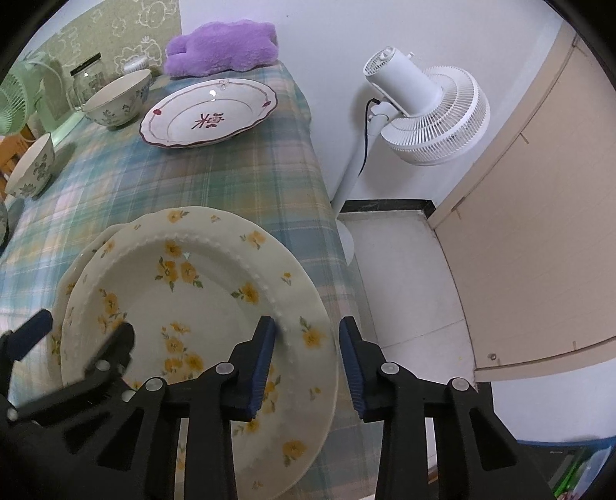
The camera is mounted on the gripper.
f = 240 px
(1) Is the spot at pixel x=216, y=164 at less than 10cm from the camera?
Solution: no
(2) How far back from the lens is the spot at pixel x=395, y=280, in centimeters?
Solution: 100.5cm
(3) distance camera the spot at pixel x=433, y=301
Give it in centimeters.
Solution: 98.2cm
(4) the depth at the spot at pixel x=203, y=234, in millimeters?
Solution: 137mm
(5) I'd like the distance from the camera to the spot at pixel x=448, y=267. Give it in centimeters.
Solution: 106.2cm
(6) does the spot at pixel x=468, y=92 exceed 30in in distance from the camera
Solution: no
